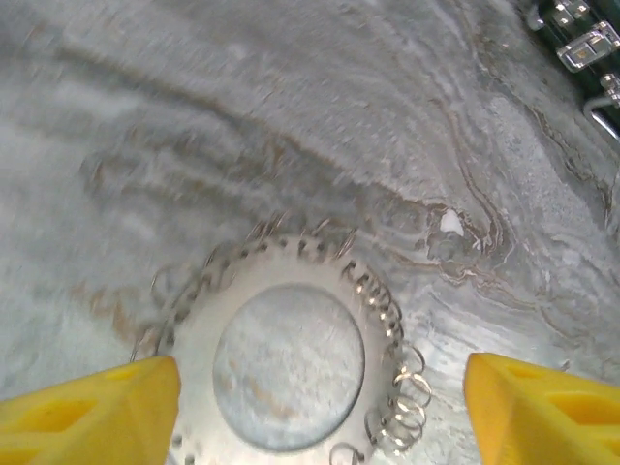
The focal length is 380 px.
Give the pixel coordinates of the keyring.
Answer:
[383, 330]

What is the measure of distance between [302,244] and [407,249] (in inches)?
2.91

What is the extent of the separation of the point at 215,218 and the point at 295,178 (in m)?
0.053

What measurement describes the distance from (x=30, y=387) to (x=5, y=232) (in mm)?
66

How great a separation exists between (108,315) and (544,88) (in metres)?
0.387

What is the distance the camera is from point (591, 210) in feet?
1.120

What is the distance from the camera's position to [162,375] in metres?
0.085

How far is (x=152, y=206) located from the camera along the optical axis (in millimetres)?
188

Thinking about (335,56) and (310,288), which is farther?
(335,56)

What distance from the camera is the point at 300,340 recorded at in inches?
8.21

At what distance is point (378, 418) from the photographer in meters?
0.220

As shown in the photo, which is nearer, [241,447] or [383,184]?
[241,447]

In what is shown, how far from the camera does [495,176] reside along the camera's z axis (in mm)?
295

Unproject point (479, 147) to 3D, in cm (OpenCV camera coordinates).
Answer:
(12.7, -6.6, 29.3)

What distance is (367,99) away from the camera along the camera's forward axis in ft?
0.836

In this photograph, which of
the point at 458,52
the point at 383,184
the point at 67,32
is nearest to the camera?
the point at 67,32

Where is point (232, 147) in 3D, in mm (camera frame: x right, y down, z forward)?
(-46, -47, 210)

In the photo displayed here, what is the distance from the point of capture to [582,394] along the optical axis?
0.070 meters
